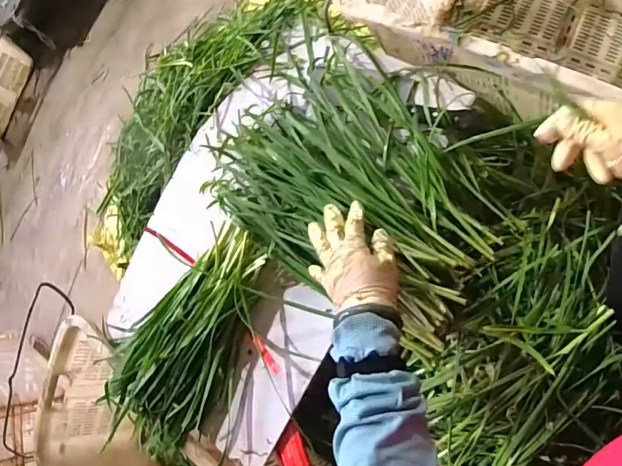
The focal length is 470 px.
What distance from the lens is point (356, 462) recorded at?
1.212 ft

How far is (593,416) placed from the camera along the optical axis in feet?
1.602

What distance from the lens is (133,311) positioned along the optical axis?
0.792 meters

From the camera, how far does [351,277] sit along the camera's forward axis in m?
0.502

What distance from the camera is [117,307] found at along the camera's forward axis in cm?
82.7

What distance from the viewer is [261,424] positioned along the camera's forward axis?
0.661 meters

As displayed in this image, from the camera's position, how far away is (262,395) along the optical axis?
0.665 metres

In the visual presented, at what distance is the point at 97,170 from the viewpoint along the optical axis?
4.450 ft

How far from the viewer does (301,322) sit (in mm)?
649
